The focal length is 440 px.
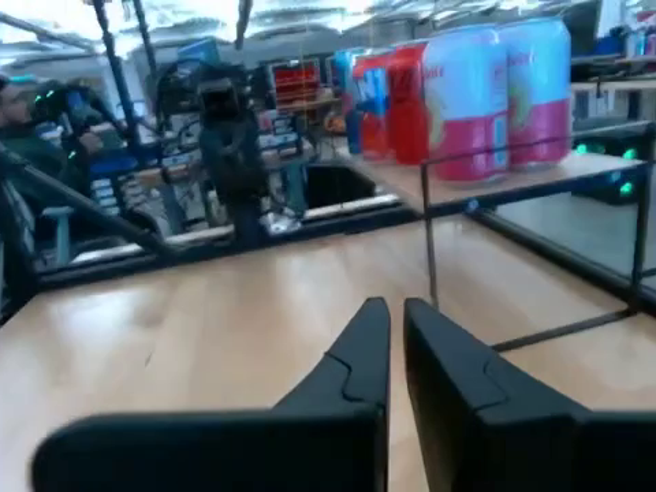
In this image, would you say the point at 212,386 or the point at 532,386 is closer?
the point at 532,386

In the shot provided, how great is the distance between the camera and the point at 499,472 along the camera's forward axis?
0.171 ft

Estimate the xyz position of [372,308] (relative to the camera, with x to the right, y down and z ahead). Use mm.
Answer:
(10, 14, 98)

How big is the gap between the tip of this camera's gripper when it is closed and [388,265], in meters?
0.497

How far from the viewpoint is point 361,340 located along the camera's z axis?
0.080 metres

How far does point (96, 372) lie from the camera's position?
46.7 cm

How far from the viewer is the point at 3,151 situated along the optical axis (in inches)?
25.69

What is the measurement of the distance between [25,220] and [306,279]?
46.1 cm

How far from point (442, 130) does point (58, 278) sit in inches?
25.51

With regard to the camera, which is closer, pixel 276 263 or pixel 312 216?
pixel 276 263

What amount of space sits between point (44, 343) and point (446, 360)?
1.984 ft

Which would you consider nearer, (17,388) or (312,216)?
(17,388)

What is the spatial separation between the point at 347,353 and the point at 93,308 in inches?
25.33

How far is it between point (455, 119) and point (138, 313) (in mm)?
460

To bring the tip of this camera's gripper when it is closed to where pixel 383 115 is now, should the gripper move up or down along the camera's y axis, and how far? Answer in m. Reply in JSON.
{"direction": "up", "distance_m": 0.161}

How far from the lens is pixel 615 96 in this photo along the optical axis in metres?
2.980

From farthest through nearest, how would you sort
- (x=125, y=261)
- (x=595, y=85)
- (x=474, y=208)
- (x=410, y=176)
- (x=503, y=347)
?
(x=595, y=85) → (x=125, y=261) → (x=410, y=176) → (x=503, y=347) → (x=474, y=208)

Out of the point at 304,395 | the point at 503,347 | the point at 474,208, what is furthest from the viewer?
the point at 503,347

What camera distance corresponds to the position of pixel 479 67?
0.327m

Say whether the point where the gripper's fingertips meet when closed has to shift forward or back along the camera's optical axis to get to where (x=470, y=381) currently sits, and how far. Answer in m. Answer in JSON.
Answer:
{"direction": "back", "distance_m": 0.043}

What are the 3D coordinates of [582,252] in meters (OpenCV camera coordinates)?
(0.296, 0.007, 0.500)

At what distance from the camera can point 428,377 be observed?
82 millimetres

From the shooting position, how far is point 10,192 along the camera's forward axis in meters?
0.677

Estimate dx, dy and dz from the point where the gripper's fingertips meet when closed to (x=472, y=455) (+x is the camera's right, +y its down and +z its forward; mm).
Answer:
(4, 11, -47)

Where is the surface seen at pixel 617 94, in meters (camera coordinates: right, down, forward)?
(2.012, -1.052, 2.971)

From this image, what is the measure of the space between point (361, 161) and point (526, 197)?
251mm

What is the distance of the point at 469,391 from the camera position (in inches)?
2.47
